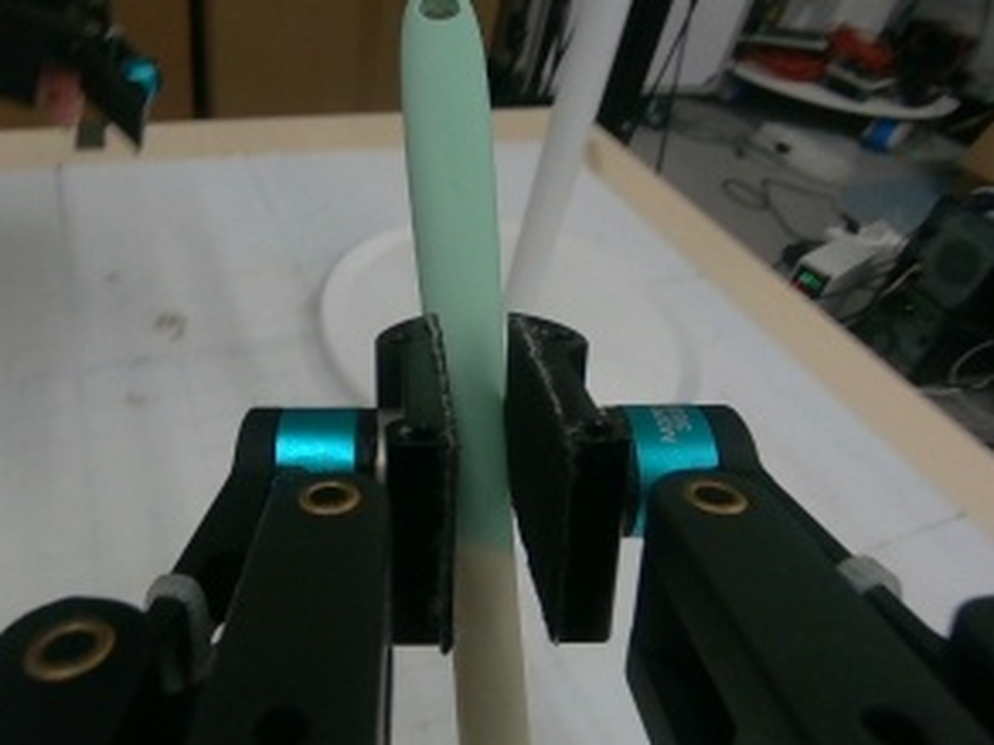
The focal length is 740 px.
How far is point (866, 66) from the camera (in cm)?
247.0
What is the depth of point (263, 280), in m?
0.41
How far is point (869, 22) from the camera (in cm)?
261.6
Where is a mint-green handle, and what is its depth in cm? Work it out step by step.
Pixel: (444, 90)
Edges: (422, 267), (500, 261)
Size in pixels = sqrt((500 - 422)^2 + (267 - 261)^2) = 78 px
True size: about 1.1 cm
Distance from the camera = focal length * true size / size in pixels = 740 * 1.1 / 78 = 10.4 cm
